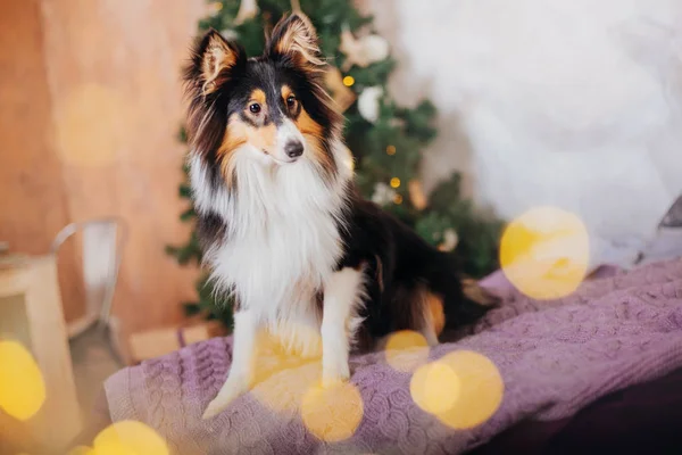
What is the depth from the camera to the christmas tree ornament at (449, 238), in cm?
274.8
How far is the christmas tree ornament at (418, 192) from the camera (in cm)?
298.8
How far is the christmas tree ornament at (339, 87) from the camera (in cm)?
281.1
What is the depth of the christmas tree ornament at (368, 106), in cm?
273.8
